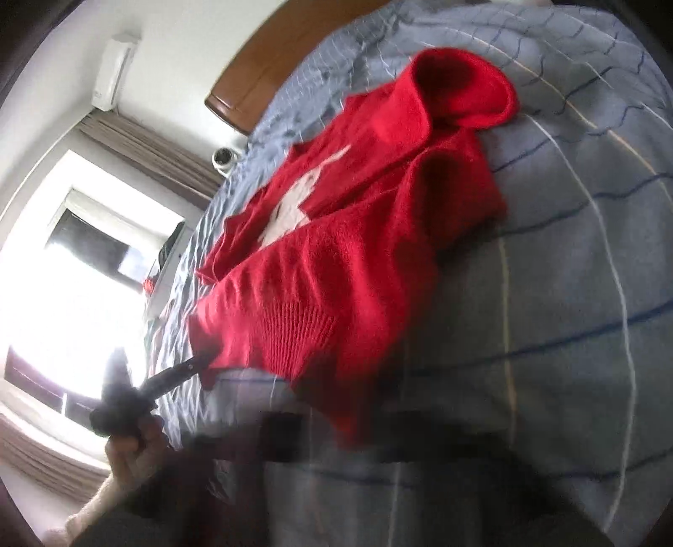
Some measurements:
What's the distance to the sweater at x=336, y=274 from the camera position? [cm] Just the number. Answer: 12.0
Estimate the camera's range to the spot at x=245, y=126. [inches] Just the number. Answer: 65.4
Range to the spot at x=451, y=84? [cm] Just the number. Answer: 11.7
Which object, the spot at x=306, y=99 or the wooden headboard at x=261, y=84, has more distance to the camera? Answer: wooden headboard at x=261, y=84
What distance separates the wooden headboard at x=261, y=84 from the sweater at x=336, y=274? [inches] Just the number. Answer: 76.4
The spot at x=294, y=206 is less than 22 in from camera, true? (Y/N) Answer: Y
